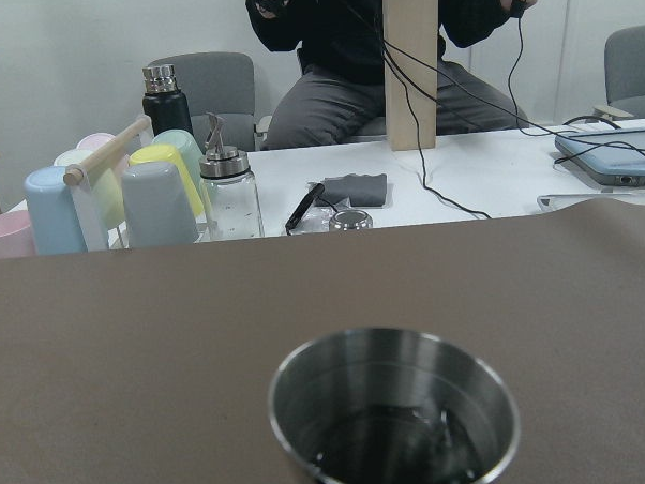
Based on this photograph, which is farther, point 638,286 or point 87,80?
point 87,80

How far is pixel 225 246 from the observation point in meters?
0.467

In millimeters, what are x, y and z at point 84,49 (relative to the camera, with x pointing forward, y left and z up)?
(2110, 998, 806)

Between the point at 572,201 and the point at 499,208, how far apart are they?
0.116 metres

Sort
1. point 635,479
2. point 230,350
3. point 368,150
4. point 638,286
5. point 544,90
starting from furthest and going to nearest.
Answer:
point 544,90 > point 368,150 > point 638,286 > point 230,350 > point 635,479

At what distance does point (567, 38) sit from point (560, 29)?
0.167 ft

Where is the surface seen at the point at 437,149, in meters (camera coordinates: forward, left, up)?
(1.043, -0.241, 0.194)

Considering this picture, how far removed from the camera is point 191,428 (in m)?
0.269

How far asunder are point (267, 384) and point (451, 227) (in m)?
0.247

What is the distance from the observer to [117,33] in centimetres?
209.5

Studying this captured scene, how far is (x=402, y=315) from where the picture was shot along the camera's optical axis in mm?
347

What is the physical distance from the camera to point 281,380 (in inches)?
8.46

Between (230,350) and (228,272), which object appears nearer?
(230,350)

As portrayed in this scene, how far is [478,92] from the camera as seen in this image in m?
1.250

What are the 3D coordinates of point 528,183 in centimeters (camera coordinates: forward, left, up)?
(83.1, -34.5, 9.8)

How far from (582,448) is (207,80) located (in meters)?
2.063

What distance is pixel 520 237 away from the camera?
434 mm

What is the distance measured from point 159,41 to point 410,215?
1.786m

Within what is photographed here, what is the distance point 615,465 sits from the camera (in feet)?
0.744

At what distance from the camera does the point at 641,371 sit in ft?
0.914

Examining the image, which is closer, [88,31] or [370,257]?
[370,257]

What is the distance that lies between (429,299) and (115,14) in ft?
7.131

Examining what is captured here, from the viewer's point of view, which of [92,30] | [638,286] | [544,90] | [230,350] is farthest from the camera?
[544,90]
